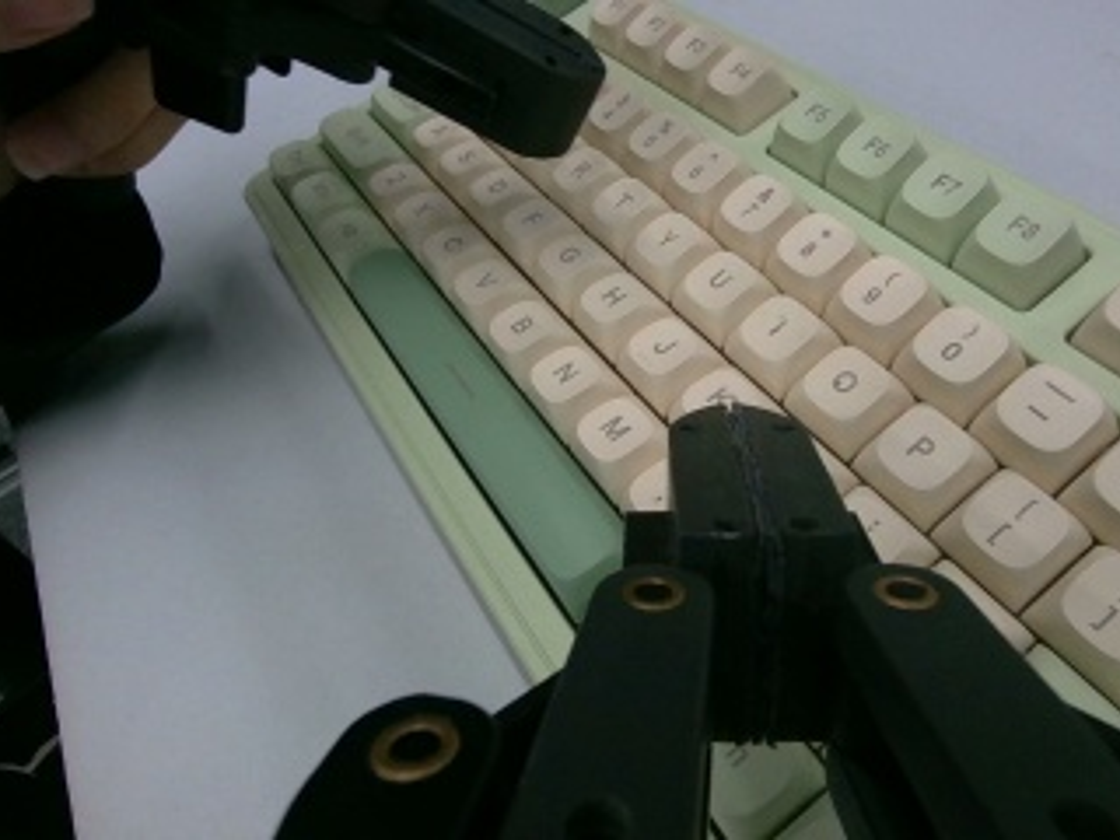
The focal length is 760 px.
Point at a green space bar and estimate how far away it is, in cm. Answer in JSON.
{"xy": [565, 523], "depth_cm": 14.1}
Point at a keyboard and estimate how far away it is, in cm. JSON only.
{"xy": [1104, 425], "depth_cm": 12.3}
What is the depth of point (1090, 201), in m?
0.19
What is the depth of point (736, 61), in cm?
19.4
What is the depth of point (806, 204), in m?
0.17
